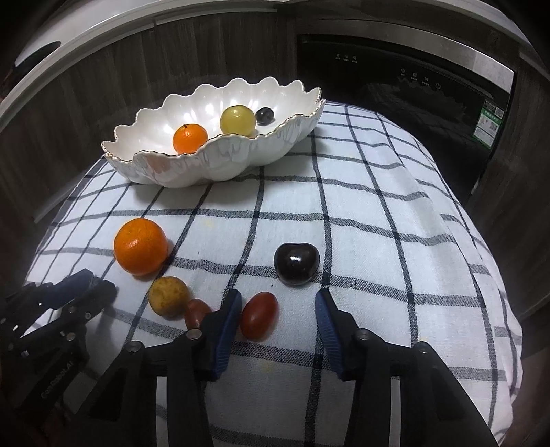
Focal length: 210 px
spatial distance the red grape tomato seen at 258,316 to the large orange seen at 141,247 (m): 0.093
the large orange seen at 141,247 z-depth (m): 0.124
the glossy dark cherry seen at 297,263 distance to camera (m): 0.124
the red grape tomato seen at 258,316 depth value (m): 0.107
the yellow-brown fruit seen at 168,296 depth from viewpoint (m): 0.110
range to the surface at 450,166 (m): 0.312
camera-to-surface at 327,121 distance (m): 0.301
the surface at 383,215 range from camera (m): 0.167
